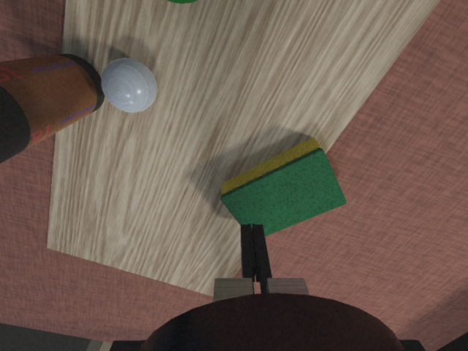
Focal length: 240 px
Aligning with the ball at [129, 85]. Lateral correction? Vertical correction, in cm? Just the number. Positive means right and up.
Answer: [-8.9, +6.7]
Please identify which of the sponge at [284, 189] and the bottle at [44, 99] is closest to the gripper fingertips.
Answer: sponge
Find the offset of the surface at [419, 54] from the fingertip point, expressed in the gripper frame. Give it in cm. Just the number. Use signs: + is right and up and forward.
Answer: [+14.9, +8.8, +12.4]
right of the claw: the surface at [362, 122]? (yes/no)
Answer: yes
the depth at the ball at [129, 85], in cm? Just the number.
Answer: 18.2
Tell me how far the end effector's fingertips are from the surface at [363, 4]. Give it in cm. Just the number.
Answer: 19.5
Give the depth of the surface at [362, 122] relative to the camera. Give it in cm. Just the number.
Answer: 23.7
